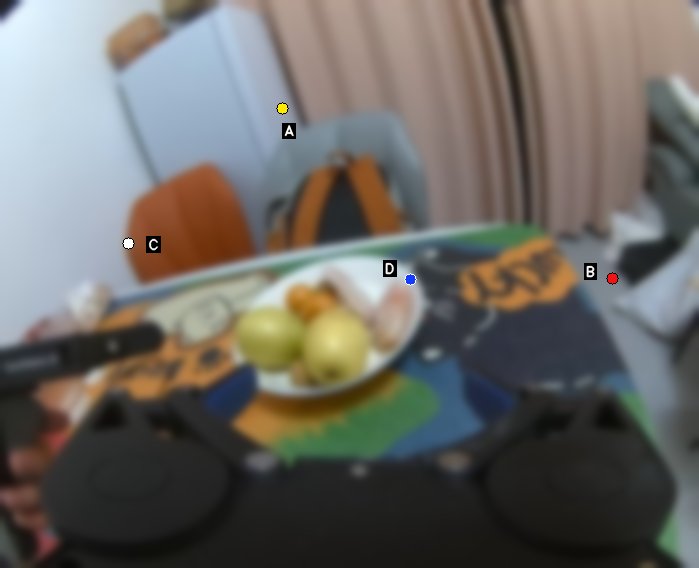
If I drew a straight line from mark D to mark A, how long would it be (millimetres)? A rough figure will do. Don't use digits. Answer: One thousand one hundred eighty-four millimetres.
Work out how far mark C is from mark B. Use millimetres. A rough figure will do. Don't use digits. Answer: Two thousand one hundred eight millimetres.
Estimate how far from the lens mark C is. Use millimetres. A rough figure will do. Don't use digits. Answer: Nine hundred seventy-four millimetres.
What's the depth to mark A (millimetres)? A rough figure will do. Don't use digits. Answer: One thousand one hundred eighty-seven millimetres.
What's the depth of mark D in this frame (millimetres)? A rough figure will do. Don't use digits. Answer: Three hundred forty-three millimetres.
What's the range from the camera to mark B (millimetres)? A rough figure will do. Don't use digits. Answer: One thousand two hundred thirty-seven millimetres.
